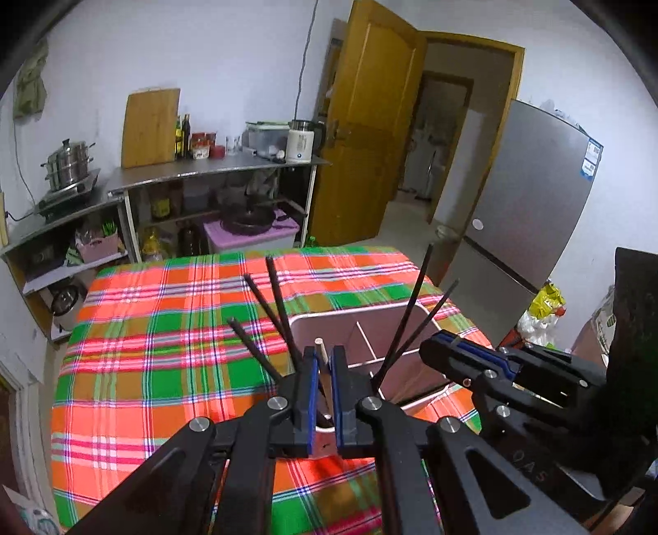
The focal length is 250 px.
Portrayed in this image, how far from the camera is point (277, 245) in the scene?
147.5 centimetres

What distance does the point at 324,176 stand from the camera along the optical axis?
1503mm

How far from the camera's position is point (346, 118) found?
132.8cm

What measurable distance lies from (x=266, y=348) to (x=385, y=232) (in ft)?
7.675

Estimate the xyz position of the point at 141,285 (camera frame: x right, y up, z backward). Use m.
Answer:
(-0.355, 0.004, -0.393)

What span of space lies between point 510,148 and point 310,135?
1.002m

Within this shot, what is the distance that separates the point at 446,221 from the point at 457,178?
57.3 centimetres

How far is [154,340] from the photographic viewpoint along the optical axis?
11.85 inches

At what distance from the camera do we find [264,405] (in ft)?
0.257

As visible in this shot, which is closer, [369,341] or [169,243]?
[369,341]

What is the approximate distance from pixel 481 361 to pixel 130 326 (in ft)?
1.435

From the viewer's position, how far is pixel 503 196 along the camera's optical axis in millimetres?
890

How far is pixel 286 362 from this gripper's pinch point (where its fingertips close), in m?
0.210

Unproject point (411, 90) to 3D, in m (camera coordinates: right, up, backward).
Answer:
(0.664, 1.535, -1.435)

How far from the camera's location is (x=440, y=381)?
0.758 feet

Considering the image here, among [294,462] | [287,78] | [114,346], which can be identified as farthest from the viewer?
[287,78]

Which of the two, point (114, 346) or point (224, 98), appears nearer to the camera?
point (114, 346)

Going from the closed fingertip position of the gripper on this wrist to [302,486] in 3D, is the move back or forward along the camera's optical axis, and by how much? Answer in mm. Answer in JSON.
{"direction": "forward", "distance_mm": 80}

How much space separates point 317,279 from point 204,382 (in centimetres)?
29.3

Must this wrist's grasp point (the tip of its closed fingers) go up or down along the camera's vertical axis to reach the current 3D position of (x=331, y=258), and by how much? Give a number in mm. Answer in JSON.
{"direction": "up", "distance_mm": 101}

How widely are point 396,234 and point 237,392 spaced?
245.5 cm

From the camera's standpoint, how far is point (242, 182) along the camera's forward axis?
145.7 cm

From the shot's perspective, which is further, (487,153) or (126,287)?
(487,153)

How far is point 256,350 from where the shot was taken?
0.367 ft

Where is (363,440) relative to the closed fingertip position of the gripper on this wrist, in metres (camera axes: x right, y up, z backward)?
(0.012, -0.012, 0.064)

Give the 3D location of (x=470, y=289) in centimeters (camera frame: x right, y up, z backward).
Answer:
(74.8, -0.8, -116.0)

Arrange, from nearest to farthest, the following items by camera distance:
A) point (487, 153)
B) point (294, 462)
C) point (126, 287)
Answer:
point (294, 462)
point (126, 287)
point (487, 153)
